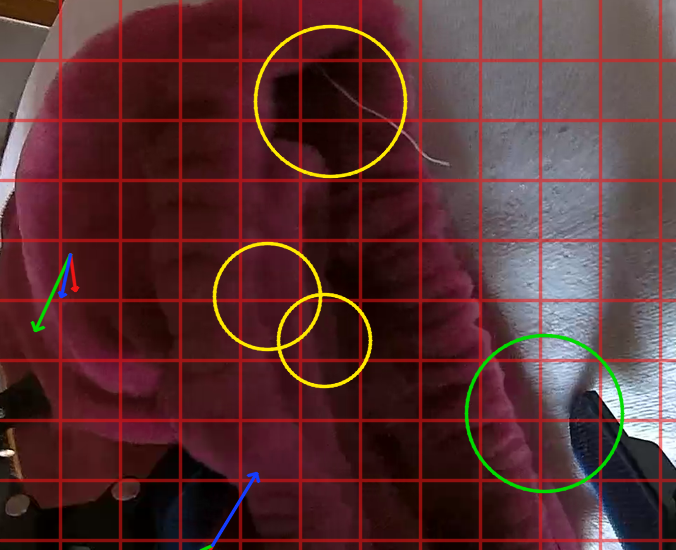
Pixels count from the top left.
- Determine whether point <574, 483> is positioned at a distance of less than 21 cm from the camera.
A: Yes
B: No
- A
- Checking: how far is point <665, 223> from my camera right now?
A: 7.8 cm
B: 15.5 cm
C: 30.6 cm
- A
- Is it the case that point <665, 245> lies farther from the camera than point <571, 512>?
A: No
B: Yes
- A
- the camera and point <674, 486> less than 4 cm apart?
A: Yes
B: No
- B
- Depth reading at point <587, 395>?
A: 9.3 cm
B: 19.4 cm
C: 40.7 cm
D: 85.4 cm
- A
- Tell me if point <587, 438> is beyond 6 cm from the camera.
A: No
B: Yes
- B
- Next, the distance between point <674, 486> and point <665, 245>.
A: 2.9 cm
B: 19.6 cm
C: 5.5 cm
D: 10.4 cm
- C
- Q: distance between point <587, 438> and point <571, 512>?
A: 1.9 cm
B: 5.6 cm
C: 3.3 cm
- C
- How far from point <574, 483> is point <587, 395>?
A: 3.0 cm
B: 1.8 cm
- A
